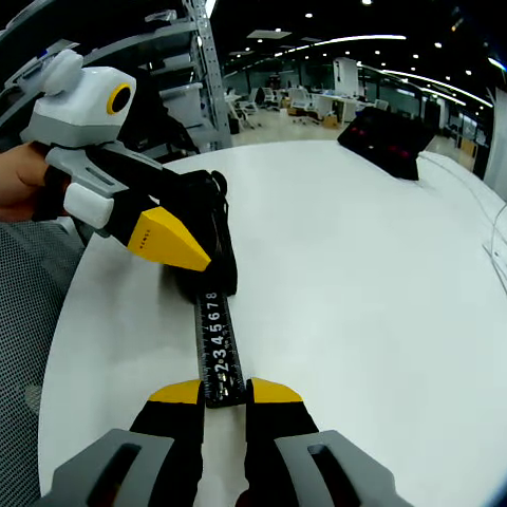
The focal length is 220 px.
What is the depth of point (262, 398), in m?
0.083
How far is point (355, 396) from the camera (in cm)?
10.8
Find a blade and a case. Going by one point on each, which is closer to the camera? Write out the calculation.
Blade: at (213, 337), depth ≈ 13.1 cm
Case: at (203, 237), depth ≈ 15.3 cm
Depths: 13.1 < 15.3
Answer: blade
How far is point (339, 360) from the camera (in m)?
0.128
